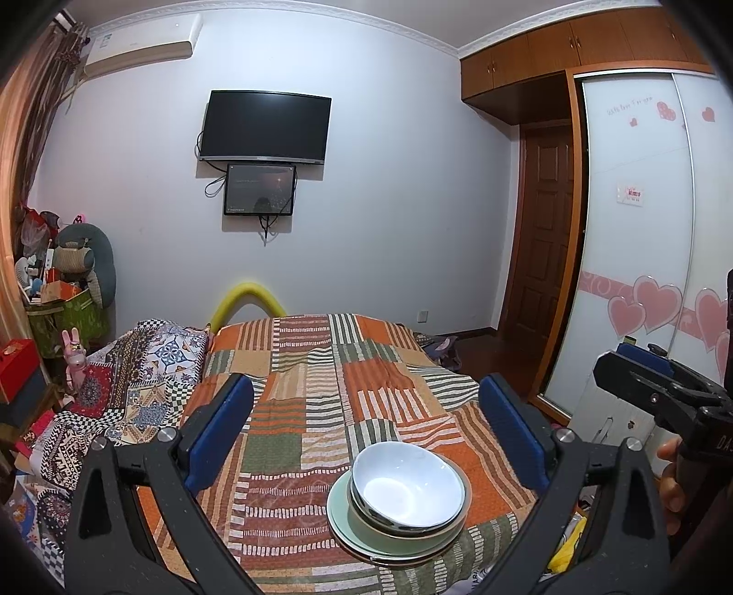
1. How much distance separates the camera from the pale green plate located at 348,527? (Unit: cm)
It's roughly 26.6 centimetres from the lens.
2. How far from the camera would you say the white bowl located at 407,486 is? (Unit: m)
About 0.317 metres.
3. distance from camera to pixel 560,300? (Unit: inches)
49.3 inches, roughly.
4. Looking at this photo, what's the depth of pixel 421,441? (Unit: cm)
Looks like 46.4 centimetres.
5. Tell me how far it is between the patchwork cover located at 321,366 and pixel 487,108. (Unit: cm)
Just about 231.6 centimetres.
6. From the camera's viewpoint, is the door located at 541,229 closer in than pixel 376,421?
Nope.
